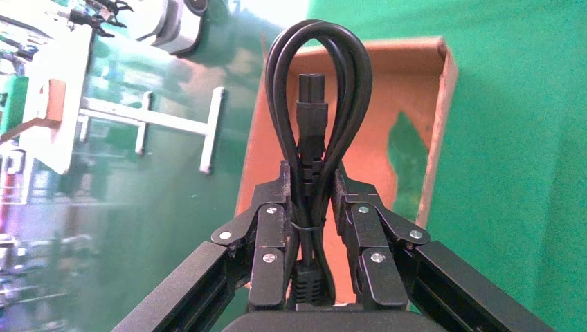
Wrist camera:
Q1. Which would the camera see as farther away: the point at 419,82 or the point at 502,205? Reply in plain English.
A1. It's the point at 419,82.

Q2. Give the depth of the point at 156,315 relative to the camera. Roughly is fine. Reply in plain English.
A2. It's 76 mm away.

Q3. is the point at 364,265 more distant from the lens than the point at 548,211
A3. no

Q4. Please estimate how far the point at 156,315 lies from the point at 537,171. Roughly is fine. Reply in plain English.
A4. I'd say 262 mm.

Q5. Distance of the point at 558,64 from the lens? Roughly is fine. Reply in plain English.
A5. The depth is 218 mm.

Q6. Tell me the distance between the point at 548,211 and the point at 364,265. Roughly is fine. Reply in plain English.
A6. Somewhere around 199 mm.

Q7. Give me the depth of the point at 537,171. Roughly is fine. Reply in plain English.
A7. About 221 mm from the camera.

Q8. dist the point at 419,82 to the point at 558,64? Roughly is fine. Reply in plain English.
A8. My estimate is 101 mm.

